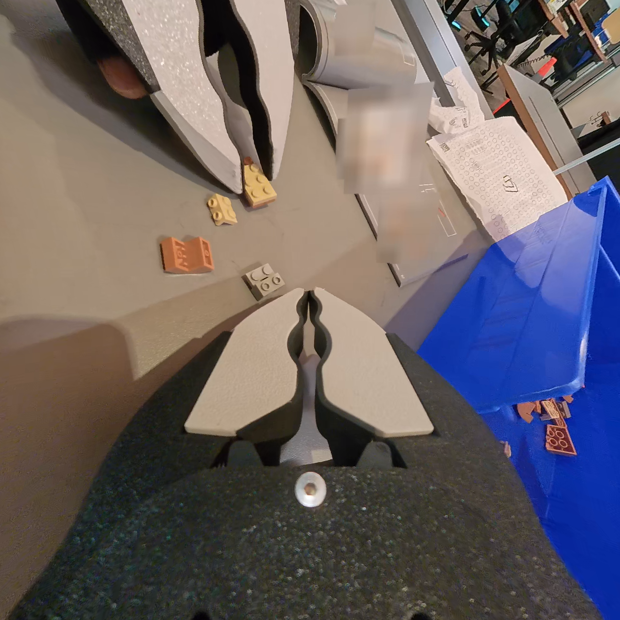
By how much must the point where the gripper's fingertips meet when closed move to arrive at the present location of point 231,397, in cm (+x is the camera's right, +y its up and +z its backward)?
(-2.1, -3.4, 7.2)

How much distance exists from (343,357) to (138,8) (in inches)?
5.56

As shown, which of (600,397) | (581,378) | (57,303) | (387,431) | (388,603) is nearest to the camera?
(388,603)

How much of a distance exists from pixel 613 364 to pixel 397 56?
40.3cm

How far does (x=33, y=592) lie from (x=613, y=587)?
0.31 m

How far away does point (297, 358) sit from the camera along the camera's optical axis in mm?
151

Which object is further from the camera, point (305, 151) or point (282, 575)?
point (305, 151)

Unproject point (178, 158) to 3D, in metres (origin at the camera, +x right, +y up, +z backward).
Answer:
(-0.075, 0.086, -0.148)

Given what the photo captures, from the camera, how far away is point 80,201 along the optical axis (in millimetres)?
118

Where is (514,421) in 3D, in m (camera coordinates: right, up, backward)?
(0.184, -0.101, -0.234)

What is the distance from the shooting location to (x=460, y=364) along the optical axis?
0.14 metres

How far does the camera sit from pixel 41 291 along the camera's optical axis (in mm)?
103

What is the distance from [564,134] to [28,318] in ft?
7.58

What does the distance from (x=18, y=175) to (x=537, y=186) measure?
50.1 cm

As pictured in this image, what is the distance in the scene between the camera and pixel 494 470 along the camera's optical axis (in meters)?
0.06

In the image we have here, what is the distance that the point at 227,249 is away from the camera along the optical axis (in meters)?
0.15

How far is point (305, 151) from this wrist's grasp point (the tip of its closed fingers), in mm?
126

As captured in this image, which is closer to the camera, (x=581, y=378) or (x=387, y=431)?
(x=387, y=431)

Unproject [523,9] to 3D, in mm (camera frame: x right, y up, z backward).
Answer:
(2356, 3318, -2869)

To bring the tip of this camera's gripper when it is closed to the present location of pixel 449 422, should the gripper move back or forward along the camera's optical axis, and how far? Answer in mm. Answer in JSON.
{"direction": "back", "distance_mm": 78}

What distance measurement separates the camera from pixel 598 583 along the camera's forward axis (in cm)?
17.4

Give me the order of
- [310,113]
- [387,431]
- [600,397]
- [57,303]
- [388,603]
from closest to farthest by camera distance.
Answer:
[388,603] → [387,431] → [57,303] → [310,113] → [600,397]

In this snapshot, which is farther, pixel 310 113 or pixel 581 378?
pixel 310 113

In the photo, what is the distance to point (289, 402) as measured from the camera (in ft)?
0.23

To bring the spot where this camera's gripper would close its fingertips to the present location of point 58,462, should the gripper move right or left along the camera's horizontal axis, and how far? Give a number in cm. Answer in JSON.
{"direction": "left", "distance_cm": 8.9}

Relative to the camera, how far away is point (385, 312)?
0.643 feet

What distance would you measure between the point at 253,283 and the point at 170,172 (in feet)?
0.25
